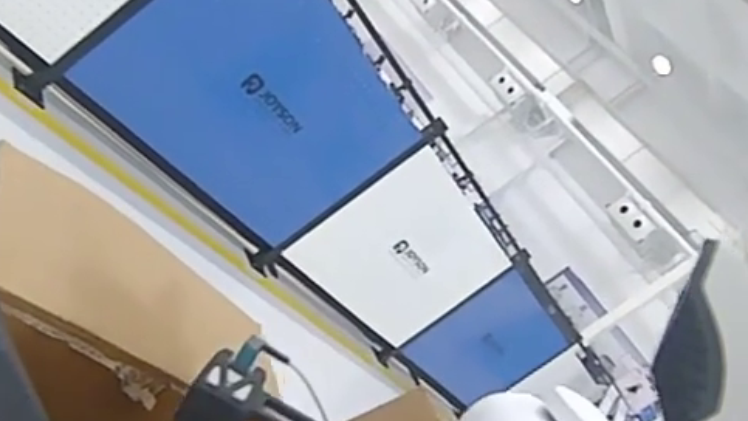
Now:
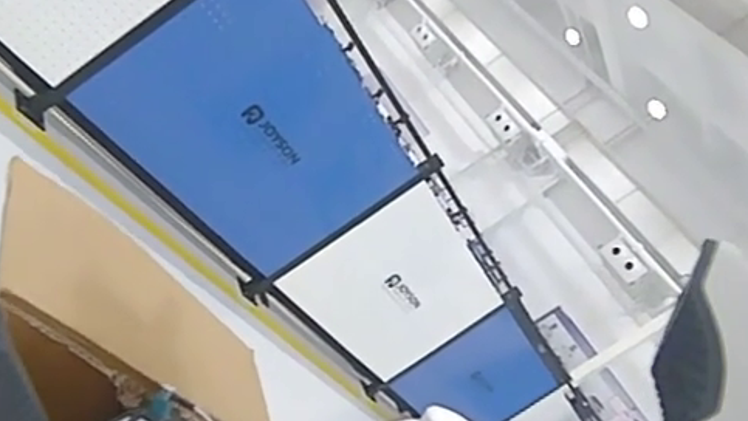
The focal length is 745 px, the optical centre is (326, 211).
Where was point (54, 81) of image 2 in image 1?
[51, 58]
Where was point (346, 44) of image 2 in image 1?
[345, 11]
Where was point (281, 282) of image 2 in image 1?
[288, 252]
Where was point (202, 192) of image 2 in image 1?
[205, 165]
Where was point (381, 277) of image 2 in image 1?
[389, 244]
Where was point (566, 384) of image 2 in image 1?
[577, 344]
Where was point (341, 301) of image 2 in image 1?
[349, 269]
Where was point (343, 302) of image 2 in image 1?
[351, 270]
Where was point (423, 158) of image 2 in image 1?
[427, 123]
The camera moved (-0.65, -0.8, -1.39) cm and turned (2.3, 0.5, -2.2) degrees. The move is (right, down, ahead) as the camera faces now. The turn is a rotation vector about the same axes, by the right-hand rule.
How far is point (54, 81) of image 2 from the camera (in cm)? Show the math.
Match in image 1: (51, 58)
Lens distortion: small
With the camera's turn undone = (51, 58) rotated by (-2.3, -0.5, 2.2) degrees = (51, 78)
Shift in x = 51 - 54 = -3 px, too small to triangulate
Depth by eye ≈ 264.7 cm
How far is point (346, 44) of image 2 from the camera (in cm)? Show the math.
Match in image 1: (345, 11)
Lens distortion: small
With the camera's turn undone = (345, 11) rotated by (-2.3, -0.5, 2.2) degrees = (345, 44)
Shift in x = 345 - 346 = -1 px, too small to triangulate
Depth by eye ≈ 301.4 cm
